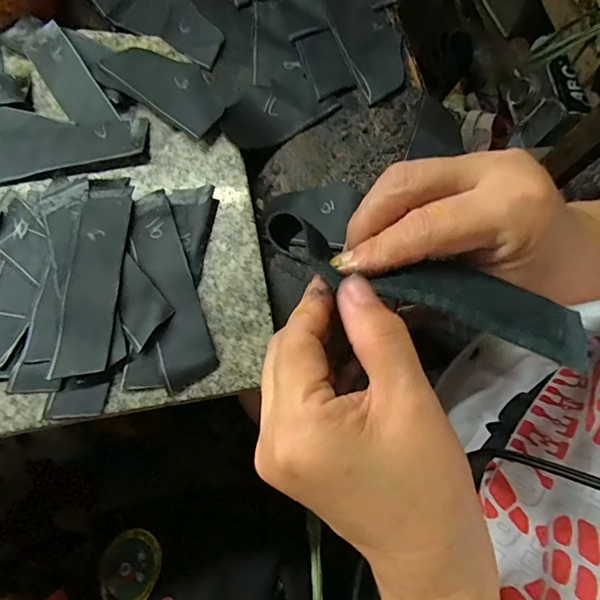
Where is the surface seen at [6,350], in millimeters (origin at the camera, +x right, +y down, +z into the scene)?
(-167, 29, 253)

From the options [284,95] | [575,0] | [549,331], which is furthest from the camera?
[575,0]

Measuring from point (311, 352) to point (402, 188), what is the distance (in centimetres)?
7.8

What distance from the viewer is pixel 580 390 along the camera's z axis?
0.277m

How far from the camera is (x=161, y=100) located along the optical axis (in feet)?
0.964

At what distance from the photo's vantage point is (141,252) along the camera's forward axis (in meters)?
0.268

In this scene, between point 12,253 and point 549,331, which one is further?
point 12,253

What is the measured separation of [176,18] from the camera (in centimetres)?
34.5

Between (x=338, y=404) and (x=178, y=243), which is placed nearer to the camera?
(x=338, y=404)

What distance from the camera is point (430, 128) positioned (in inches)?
12.31

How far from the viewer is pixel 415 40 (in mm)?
1105

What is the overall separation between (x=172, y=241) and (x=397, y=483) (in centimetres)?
19.0

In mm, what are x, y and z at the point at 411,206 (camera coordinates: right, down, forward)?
(47, -40, 188)

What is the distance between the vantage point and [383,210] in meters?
0.192

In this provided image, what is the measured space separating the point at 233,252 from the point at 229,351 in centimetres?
6.1

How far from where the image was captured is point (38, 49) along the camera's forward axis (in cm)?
31.0

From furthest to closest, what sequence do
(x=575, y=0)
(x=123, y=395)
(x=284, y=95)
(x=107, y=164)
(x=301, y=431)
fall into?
(x=575, y=0) → (x=284, y=95) → (x=107, y=164) → (x=123, y=395) → (x=301, y=431)

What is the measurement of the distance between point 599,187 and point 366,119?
0.694m

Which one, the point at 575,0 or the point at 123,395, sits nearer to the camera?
the point at 123,395

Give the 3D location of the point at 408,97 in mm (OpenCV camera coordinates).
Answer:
(78, -146, 321)

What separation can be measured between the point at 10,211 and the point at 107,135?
0.253 feet

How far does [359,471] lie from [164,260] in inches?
6.88

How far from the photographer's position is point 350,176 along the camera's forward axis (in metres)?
0.306
